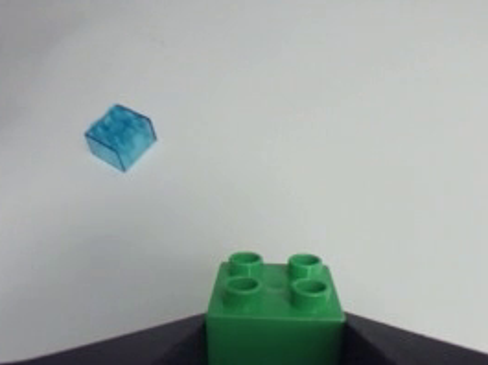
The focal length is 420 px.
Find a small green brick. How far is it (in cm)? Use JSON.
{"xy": [280, 316], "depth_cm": 9.7}
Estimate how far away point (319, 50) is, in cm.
31.3
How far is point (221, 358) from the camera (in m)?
0.10
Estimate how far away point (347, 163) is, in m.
0.25
